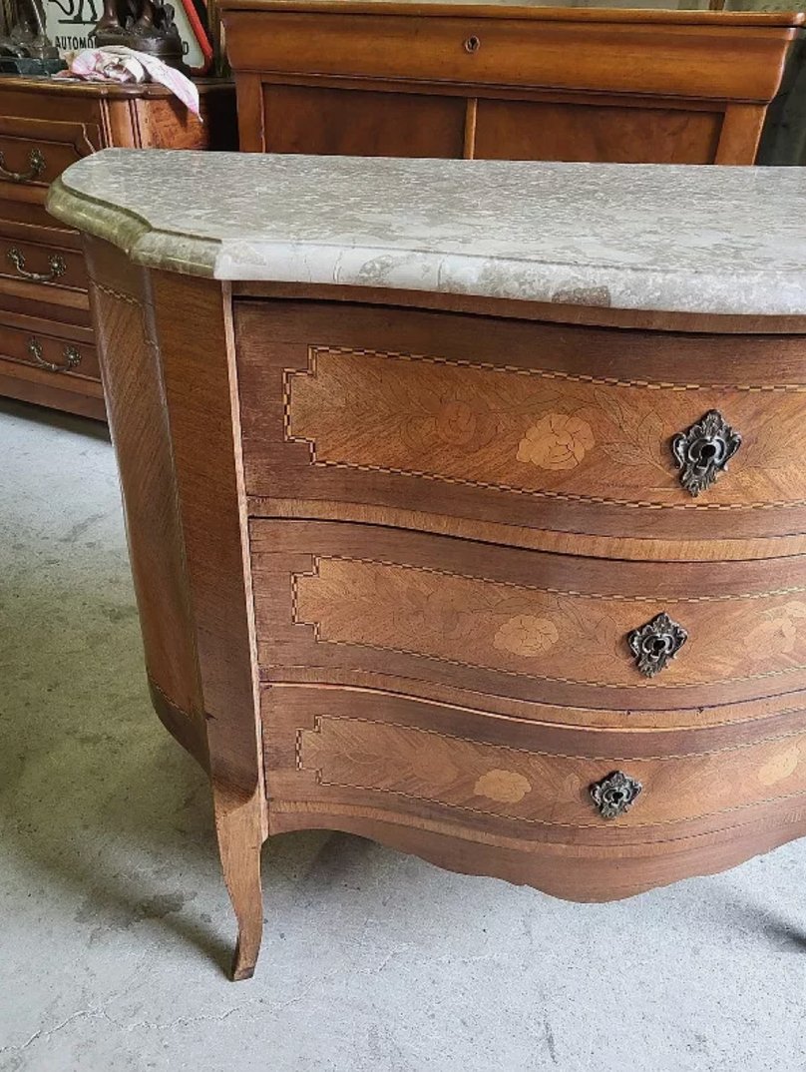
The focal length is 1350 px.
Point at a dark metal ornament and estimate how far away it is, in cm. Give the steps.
Position in the image: (704, 451)
Endpoints: (686, 490), (721, 415)
Size in the image = √((721 - 686)² + (490 - 415)²) = 83 px
Physical size ≈ 7.7 cm
Distance = focal length × physical size / size in the image = 1350 × 7.7 / 83 = 125.2 cm
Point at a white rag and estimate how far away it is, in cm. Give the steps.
Position in the image: (129, 71)
Endpoints: (65, 56), (198, 89)
Size in the image = √((198 - 65)² + (89 - 56)²) = 137 px
Physical size ≈ 26.2 cm
Distance = focal length × physical size / size in the image = 1350 × 26.2 / 137 = 258.2 cm
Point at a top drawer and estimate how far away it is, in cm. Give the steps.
Position in the image: (516, 54)
Endpoints: (228, 41), (781, 62)
Size in the image = √((781 - 228)² + (62 - 41)²) = 553 px
Physical size ≈ 92.5 cm
Distance = focal length × physical size / size in the image = 1350 × 92.5 / 553 = 225.8 cm
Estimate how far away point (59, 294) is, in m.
2.940
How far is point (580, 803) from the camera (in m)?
1.479
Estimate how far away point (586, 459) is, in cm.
126.6
